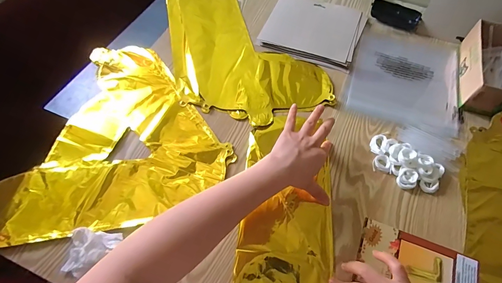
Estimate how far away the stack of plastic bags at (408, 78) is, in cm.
58.4
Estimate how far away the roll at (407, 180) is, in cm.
45.2
